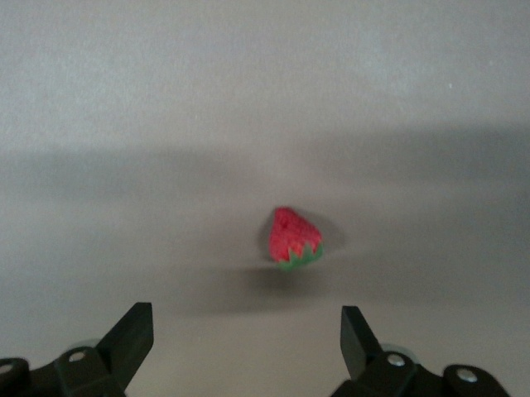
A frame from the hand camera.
I need the width of the strawberry. I need it in millimetres.
Answer:
31
what depth is the strawberry at
I need it in millimetres.
Answer:
179
